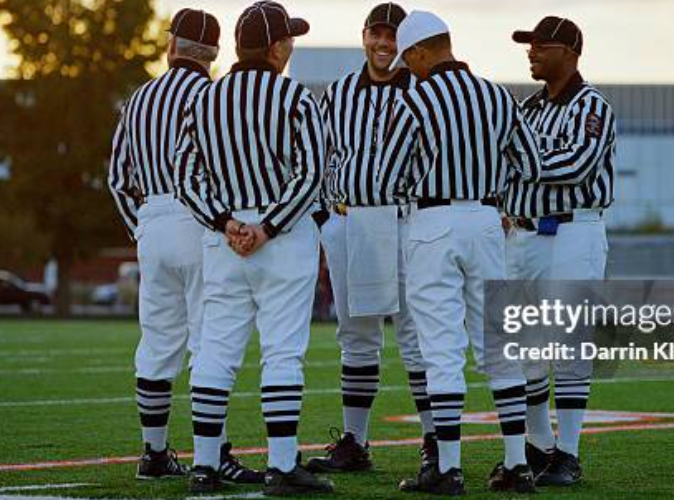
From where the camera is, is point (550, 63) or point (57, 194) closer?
point (550, 63)

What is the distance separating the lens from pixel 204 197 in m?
9.14

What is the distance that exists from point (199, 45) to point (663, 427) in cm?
481

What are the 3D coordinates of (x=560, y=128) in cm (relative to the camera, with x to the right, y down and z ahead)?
(106, -58, 955)

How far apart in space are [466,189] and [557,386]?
126 centimetres

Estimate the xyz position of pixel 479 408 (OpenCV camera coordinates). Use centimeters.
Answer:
(108, 120, 1528)

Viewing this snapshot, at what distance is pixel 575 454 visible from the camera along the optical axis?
377 inches

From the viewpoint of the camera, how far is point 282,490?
881 cm

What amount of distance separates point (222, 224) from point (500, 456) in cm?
267

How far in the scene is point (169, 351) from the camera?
978 cm

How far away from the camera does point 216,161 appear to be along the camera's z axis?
9129mm

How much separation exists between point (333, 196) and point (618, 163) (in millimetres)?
57268

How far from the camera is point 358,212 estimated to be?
32.9ft

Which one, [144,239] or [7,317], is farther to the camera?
[7,317]

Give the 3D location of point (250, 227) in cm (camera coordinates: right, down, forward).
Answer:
(-38, -10, 898)

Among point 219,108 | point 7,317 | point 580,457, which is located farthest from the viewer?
point 7,317

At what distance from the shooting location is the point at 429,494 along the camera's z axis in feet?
29.4

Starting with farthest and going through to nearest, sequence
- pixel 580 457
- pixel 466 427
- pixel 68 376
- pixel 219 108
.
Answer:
1. pixel 68 376
2. pixel 466 427
3. pixel 580 457
4. pixel 219 108

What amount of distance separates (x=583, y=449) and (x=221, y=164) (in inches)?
131

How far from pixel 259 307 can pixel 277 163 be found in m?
0.66

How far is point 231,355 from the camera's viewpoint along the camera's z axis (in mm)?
9171

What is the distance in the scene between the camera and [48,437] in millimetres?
12340

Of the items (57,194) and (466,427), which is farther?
(57,194)
